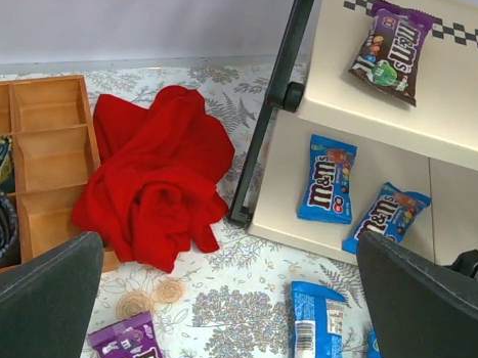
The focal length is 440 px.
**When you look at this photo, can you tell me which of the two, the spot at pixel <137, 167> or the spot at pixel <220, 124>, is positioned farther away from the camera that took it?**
spot at pixel <220, 124>

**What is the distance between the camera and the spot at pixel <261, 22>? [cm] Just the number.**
69.3

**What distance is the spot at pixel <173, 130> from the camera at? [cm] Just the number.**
55.4

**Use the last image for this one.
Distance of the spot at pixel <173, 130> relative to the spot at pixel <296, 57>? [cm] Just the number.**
22.5

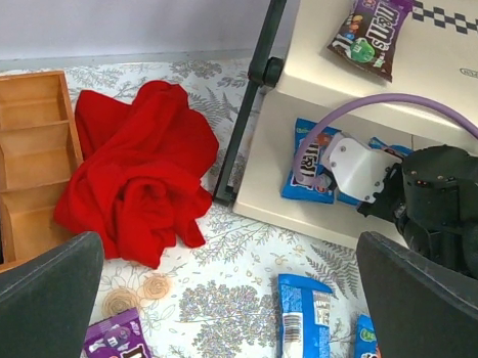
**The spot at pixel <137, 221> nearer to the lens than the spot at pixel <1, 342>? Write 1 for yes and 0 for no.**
0

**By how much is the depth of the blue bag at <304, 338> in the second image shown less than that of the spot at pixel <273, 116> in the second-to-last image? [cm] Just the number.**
18.6

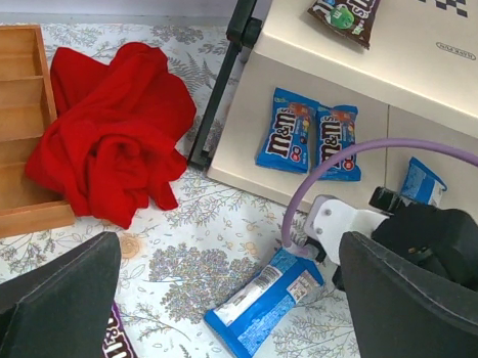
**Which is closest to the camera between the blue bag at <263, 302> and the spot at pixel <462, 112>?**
spot at pixel <462, 112>

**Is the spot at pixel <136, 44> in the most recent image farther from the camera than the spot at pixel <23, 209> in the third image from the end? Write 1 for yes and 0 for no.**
1

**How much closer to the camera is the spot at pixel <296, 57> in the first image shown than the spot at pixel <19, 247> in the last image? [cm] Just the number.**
7.1

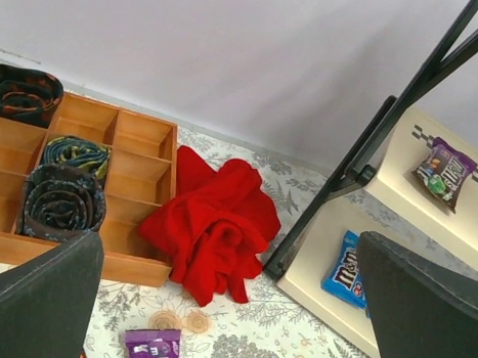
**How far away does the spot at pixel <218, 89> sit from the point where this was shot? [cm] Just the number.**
74.9

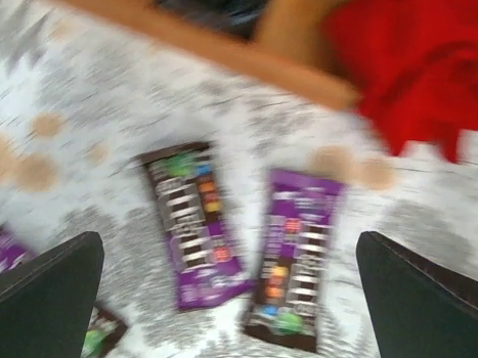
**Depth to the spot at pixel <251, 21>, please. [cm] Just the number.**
31.4

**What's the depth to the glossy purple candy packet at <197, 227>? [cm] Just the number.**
33.3

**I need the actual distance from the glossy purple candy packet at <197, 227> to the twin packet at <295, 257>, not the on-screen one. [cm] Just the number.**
7.9

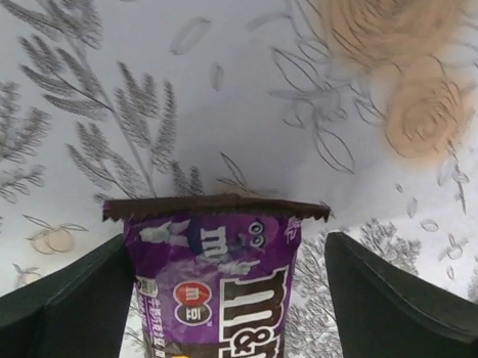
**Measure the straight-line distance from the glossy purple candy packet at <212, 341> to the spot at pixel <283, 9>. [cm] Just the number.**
10.7

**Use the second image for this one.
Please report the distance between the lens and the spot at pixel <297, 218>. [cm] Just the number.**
53.1

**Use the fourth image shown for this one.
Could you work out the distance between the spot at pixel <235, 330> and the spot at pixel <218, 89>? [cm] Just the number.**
39.9

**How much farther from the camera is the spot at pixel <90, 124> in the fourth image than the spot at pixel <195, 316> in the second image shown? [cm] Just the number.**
19.1

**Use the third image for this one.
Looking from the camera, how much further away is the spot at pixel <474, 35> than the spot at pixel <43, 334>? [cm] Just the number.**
36.7

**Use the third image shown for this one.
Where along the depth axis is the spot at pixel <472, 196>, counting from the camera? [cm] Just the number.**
61.8

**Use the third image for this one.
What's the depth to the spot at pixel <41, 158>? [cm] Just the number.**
41.2

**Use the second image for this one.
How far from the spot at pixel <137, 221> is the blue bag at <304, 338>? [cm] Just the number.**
20.9

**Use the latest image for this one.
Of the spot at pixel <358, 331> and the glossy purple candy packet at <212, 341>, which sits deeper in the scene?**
glossy purple candy packet at <212, 341>

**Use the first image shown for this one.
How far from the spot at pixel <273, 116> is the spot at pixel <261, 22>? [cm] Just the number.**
16.6

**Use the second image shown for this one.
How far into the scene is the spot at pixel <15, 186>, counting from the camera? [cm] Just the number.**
50.8

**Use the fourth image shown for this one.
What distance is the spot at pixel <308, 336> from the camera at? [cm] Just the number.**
57.7

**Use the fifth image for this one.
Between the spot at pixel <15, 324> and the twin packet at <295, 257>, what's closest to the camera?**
spot at pixel <15, 324>

